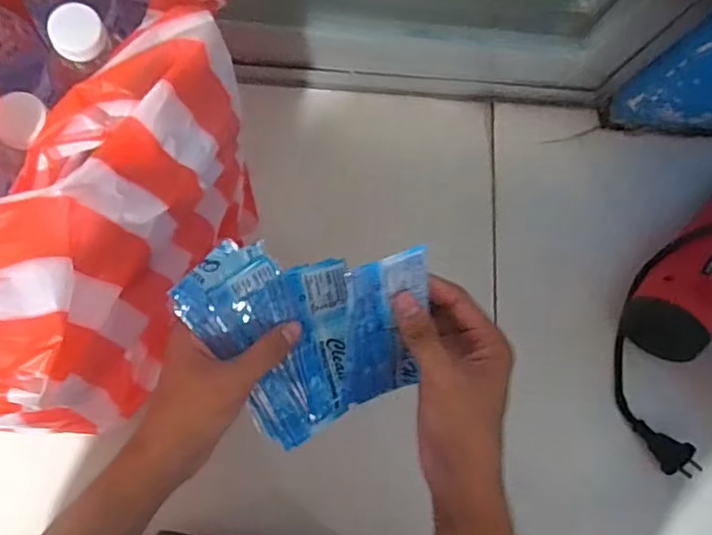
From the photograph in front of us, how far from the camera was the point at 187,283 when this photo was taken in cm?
36.2

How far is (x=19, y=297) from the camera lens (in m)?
0.314

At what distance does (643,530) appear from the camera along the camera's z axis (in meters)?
0.579

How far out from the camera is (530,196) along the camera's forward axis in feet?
2.075

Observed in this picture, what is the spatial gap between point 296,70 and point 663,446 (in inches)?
19.11

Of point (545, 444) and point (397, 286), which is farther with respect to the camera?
point (545, 444)

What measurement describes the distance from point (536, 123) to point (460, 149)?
8.4 centimetres

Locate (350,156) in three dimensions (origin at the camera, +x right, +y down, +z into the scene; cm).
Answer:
(-0.7, -10.7, 62.2)

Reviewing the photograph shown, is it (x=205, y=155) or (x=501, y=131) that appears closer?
(x=205, y=155)

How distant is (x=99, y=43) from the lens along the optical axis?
1.226 feet

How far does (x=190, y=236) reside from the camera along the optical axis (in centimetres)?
45.5

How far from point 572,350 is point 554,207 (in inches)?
5.56

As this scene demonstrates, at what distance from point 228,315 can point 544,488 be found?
41.0 centimetres

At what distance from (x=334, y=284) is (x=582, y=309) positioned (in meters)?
0.318

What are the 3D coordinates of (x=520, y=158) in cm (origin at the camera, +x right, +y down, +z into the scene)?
(16.0, -10.4, 63.7)

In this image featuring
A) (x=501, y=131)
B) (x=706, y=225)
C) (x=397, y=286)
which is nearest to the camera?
(x=397, y=286)

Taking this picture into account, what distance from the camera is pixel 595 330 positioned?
2.002 ft

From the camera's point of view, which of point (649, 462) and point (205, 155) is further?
point (649, 462)

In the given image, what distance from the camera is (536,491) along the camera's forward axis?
0.622 m

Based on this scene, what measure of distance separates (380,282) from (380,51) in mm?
313

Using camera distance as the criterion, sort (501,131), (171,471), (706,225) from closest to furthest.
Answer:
(171,471), (706,225), (501,131)

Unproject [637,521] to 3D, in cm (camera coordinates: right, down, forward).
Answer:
(26.3, 23.9, 58.1)

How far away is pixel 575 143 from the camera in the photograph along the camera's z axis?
0.651 meters
